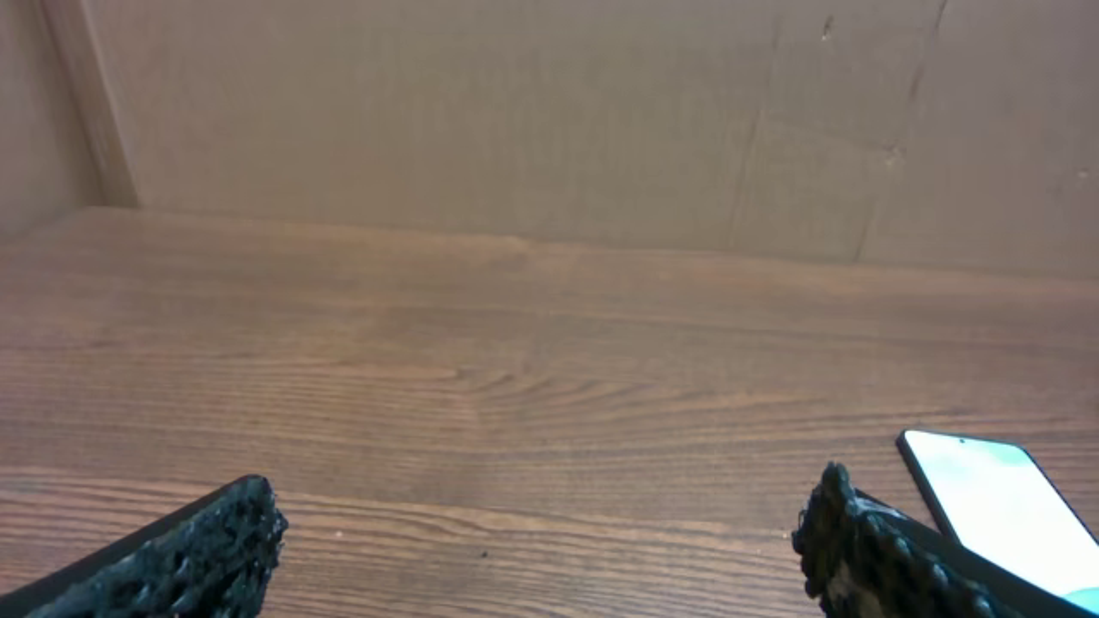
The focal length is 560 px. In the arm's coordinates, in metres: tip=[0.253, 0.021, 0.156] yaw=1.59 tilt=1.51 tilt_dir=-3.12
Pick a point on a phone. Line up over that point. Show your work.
Phone: at (1001, 512)
Spot straight below the gripper: below the picture
Error right in the picture ≈ 0.262 m
Error up in the picture ≈ 0.146 m
Picture right, in the arm's axes = (cos(yaw), sin(yaw)) = (cos(1.59), sin(1.59)) = (-0.019, 1.000)
Picture up, in the arm's axes = (-sin(yaw), cos(yaw)) = (-1.000, -0.019)
Move = error right * picture right + error up * picture up = 0.262 * (-0.019, 1.000) + 0.146 * (-1.000, -0.019) = (-0.151, 0.259) m
New position = tip + move = (0.253, 0.021) + (-0.151, 0.259) = (0.102, 0.280) m
Length of the move = sqrt((-0.151)^2 + 0.259^2) = 0.300 m
Lined up before moving (within 0.02 m)? 0.300 >= 0.02, so no
